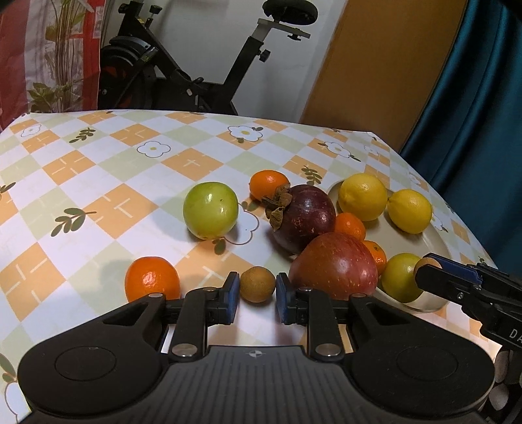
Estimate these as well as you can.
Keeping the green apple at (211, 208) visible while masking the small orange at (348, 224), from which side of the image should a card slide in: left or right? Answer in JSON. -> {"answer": "right"}
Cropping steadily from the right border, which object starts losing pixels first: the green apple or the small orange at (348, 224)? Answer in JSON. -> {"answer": "the small orange"}
